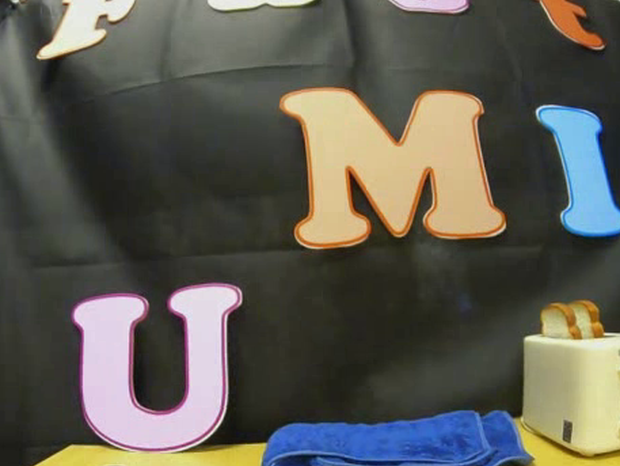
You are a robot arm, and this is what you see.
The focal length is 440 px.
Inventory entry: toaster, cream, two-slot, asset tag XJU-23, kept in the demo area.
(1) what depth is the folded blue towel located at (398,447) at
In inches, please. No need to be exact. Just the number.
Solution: 18
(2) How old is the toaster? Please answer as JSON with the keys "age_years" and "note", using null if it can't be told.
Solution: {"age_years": null, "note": "The toaster's age can't be told from the photo."}
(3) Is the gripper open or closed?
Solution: Can't tell; it's out of view.
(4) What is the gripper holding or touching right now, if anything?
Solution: The gripper isn't visible in this photo, so I can't tell whether it is holding or touching anything.
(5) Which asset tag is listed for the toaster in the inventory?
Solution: XJU-23
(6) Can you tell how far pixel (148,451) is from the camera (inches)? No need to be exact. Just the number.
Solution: 22
